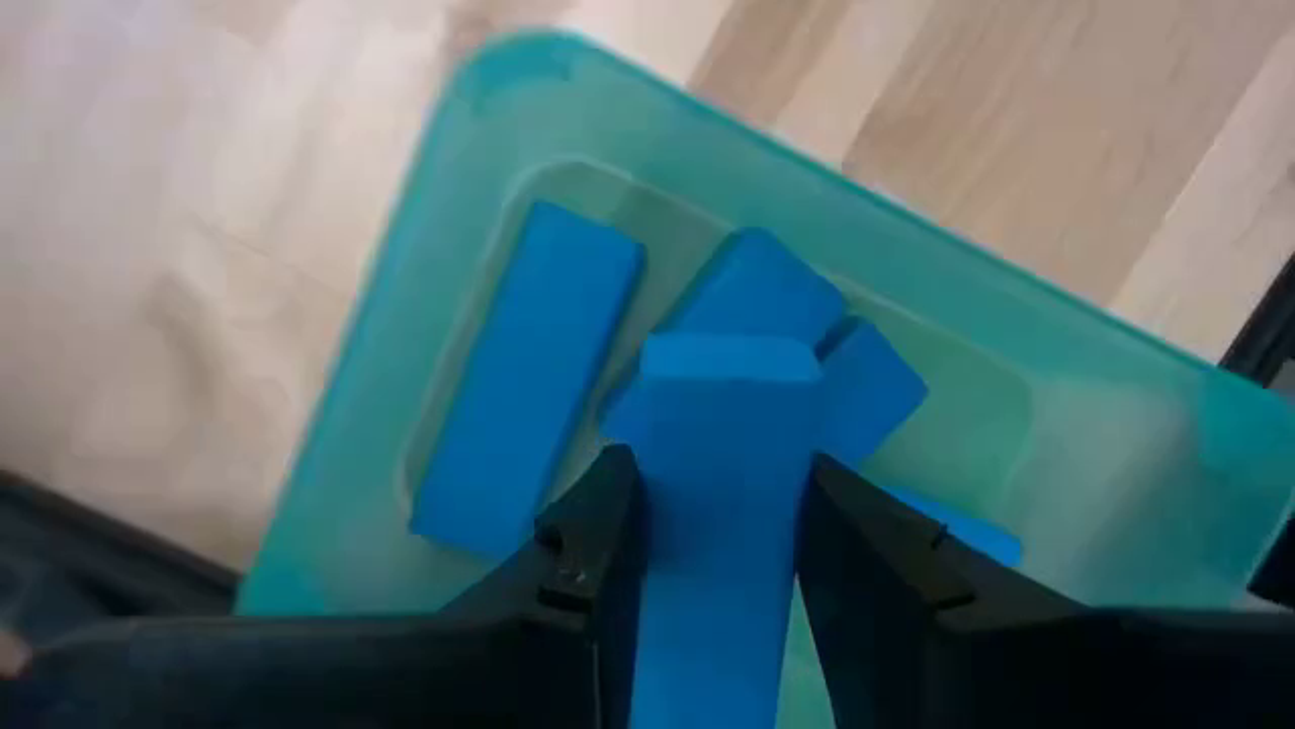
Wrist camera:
length of the blue block at (541,343) (cm) = 9.0
the teal bin at (1081,434) distance from the blue block at (541,343) (cm) = 16.6
object width the blue block at (541,343) (cm) = 2.9
the blue block at (541,343) distance from viewpoint (cm) = 16.2
